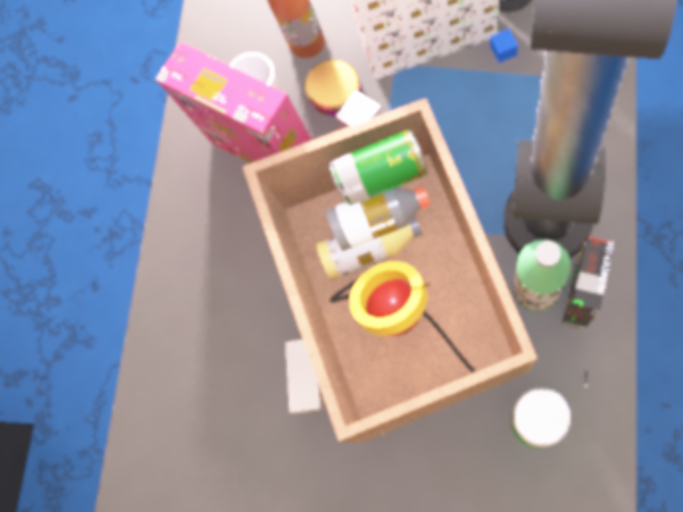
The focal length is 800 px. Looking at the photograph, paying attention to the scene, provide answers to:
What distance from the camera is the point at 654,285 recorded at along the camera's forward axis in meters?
1.844

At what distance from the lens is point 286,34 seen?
1.251 metres

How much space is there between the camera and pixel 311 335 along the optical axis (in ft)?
3.359

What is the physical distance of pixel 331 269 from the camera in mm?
1163

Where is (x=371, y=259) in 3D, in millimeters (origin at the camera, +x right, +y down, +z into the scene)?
(44, 5, 1164)

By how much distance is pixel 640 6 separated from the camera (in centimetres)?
58.9

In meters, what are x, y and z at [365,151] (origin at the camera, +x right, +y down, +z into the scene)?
(0.032, -0.140, 1.076)

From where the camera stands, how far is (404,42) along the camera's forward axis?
1200 mm

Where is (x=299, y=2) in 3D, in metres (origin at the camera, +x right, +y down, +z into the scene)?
(-0.059, -0.367, 1.174)

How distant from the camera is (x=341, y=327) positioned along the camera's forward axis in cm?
119.1

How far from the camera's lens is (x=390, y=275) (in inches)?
43.86

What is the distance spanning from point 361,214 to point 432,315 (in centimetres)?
19.1

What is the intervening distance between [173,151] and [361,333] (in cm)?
41.8

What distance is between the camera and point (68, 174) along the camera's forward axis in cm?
217.2
